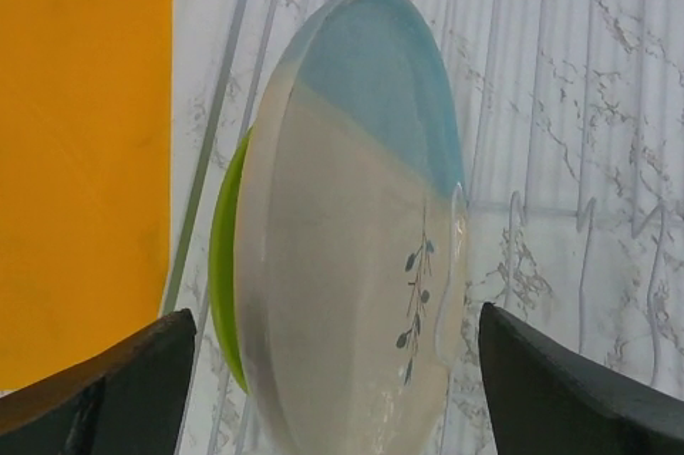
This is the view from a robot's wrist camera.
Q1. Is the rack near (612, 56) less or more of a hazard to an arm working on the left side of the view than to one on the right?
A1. less

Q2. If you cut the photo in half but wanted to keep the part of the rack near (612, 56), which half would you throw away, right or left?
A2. left

